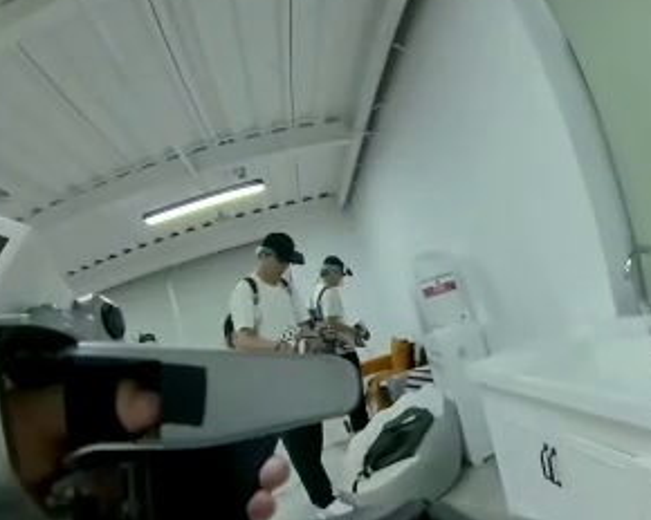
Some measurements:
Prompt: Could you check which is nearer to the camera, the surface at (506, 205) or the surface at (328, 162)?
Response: The surface at (506, 205)

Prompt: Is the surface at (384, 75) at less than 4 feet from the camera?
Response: No

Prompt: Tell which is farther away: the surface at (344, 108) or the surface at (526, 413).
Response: The surface at (344, 108)

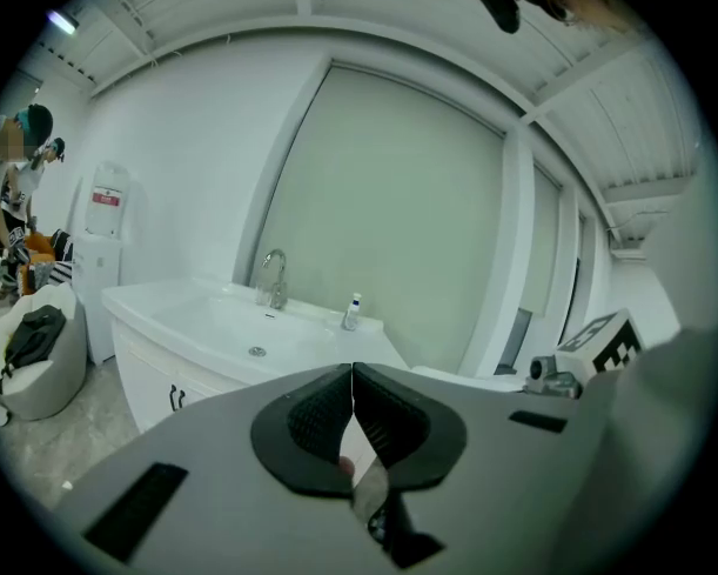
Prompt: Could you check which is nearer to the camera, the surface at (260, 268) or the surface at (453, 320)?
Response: The surface at (260, 268)

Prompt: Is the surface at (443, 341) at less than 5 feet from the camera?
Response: Yes

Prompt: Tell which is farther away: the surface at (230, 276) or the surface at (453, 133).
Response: The surface at (453, 133)

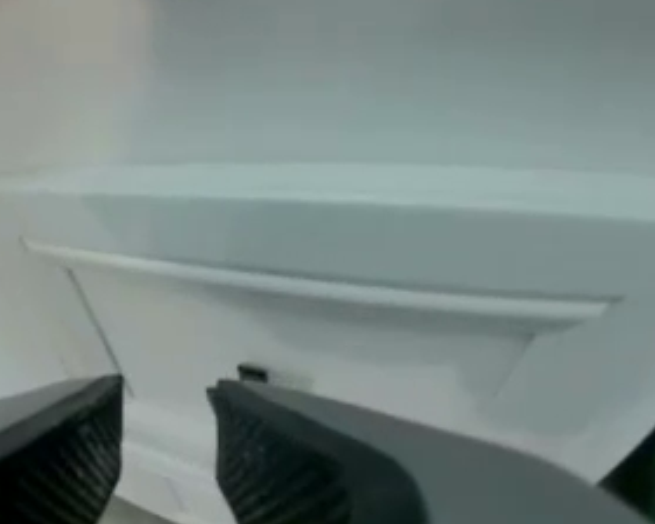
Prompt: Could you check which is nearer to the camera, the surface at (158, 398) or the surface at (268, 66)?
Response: The surface at (268, 66)

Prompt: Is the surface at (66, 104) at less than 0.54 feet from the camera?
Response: Yes

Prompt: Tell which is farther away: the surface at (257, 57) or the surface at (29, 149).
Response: The surface at (29, 149)

